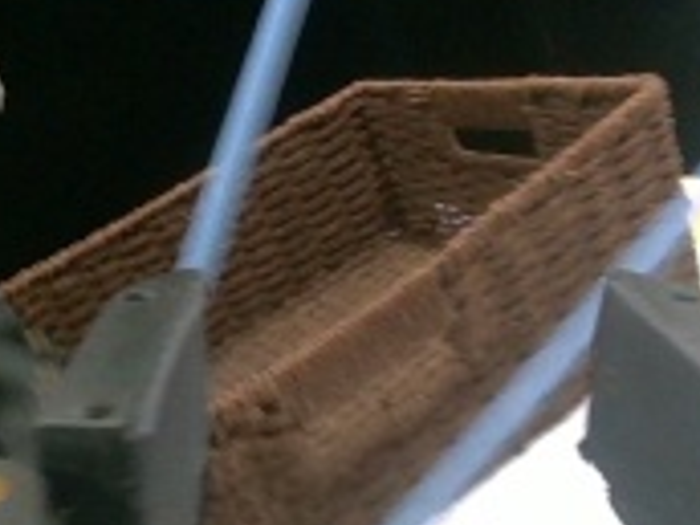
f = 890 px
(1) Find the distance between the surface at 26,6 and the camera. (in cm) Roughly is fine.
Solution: 112
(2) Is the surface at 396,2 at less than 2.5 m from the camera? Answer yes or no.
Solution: Yes
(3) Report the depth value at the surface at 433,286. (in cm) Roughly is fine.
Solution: 36
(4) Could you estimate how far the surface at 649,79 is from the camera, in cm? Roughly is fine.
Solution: 42
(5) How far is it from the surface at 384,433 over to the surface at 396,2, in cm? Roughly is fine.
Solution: 117
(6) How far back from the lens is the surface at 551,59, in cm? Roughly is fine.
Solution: 158
